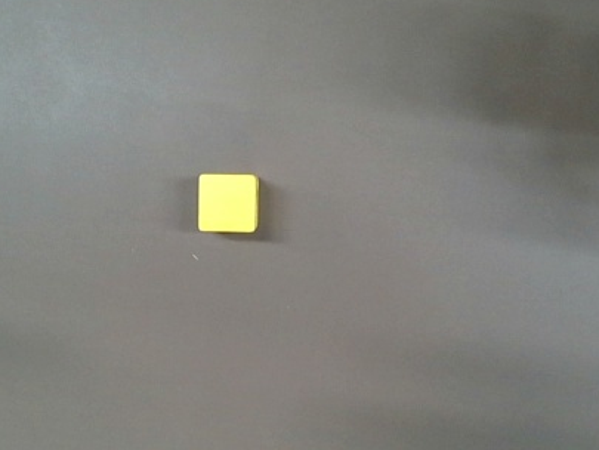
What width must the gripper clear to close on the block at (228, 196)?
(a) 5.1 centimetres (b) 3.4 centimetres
a

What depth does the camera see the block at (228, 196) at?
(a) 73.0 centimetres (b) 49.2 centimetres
b

